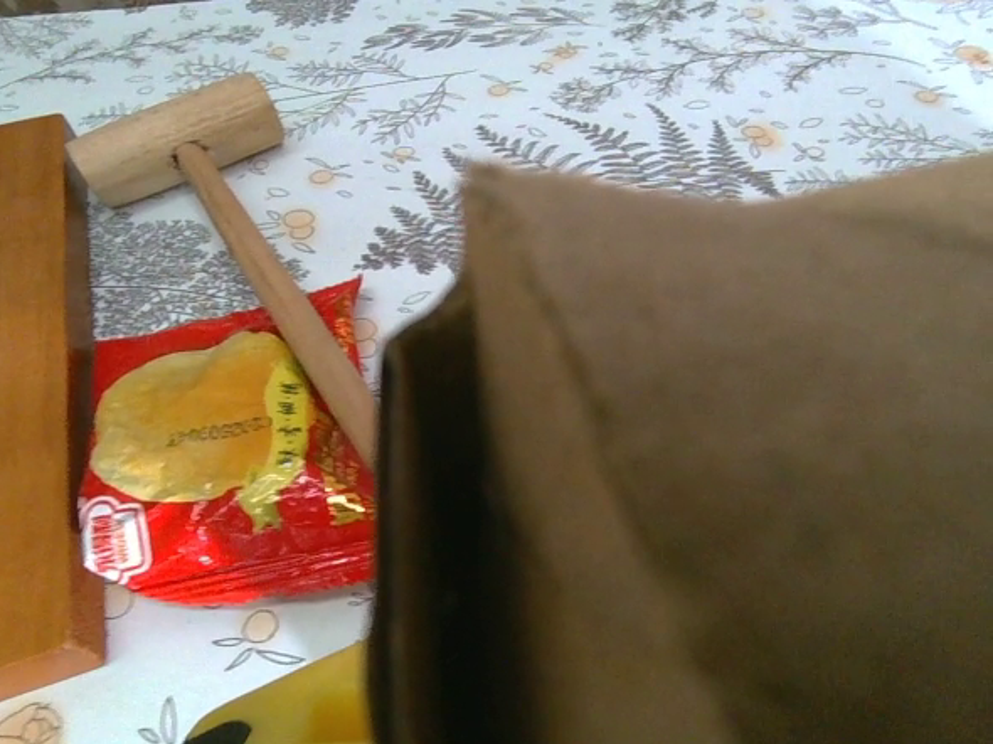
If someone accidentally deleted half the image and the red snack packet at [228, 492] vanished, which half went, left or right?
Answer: left
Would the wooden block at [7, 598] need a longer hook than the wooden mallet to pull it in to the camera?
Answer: no
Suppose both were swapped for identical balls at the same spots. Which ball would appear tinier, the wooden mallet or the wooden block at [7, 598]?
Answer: the wooden mallet
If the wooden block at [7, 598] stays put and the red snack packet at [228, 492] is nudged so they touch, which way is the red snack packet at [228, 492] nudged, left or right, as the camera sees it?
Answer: left
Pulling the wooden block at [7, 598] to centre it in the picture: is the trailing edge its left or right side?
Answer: left
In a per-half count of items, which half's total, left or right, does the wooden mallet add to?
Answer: left
